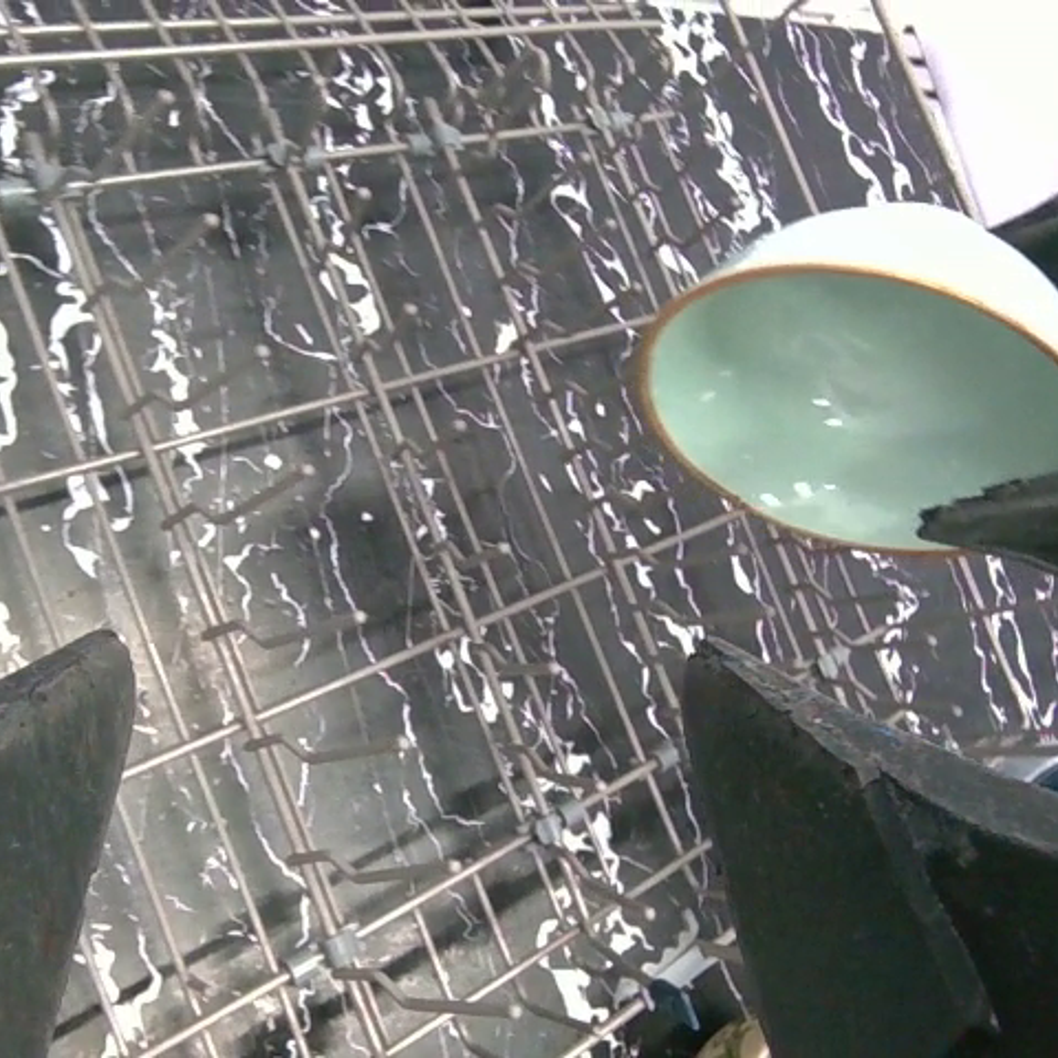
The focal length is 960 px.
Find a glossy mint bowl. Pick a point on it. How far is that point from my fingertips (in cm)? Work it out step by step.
Where the fingertips would meet: pixel (403, 651), depth ~ 14.9 cm
Glossy mint bowl: pixel (867, 384), depth ~ 26.5 cm
Ahead = object depth - fingertip depth = 26.5 - 14.9 = 11.6 cm
Right of the fingertips ~ 12.8 cm
Down from the fingertips ~ -6.1 cm
Distance = sqrt(ahead**2 + right**2 + down**2) = sqrt(11.6**2 + 12.8**2 + (-6.1)**2) = 18.3 cm
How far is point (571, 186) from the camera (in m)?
0.538
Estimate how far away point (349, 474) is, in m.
0.432
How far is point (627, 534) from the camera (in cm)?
50.0
